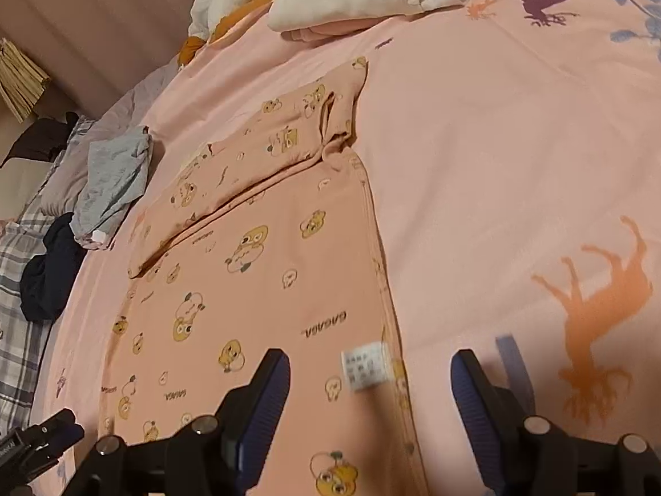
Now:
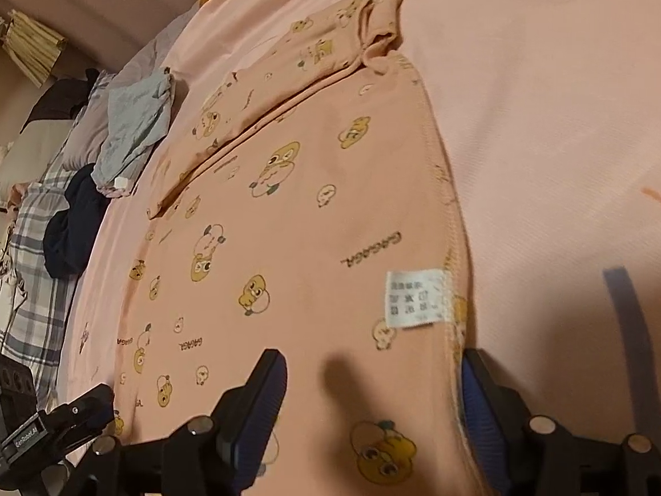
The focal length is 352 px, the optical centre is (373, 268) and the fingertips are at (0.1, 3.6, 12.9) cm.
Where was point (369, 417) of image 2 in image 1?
[324, 449]
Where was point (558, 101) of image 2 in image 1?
[474, 204]
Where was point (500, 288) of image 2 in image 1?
[421, 354]
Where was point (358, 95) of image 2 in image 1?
[317, 188]
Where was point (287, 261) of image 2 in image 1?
[259, 330]
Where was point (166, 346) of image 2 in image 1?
[151, 398]
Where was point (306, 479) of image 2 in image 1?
out of view
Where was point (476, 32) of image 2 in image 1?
[417, 136]
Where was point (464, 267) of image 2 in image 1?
[395, 339]
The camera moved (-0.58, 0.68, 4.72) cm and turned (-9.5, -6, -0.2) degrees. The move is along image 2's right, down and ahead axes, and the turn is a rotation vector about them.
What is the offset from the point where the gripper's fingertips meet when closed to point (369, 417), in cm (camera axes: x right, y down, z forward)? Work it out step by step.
In image 1: (324, 449)
Lens distortion: too large to triangulate
Depth: about 12.5 cm
Right of the camera: about -0.1 cm
Down from the camera: about 5.6 cm
From the fingertips = (right, down, depth) - fingertips = (-0.1, 5.6, 12.5) - (0.1, 3.6, 12.9) = (-0.2, 2.0, -0.4) cm
Is that point where the fingertips would close? no
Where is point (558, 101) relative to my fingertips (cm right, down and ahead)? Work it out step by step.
In image 1: (474, 204)
Lens distortion: too large to triangulate
Depth: about 12.4 cm
Right of the camera: about 8.0 cm
Down from the camera: about -7.2 cm
From the fingertips = (right, down, depth) - fingertips = (8.0, -7.2, 12.4) - (0.1, 3.6, 12.9) = (7.9, -10.8, -0.5) cm
Is that point where the fingertips would close? no
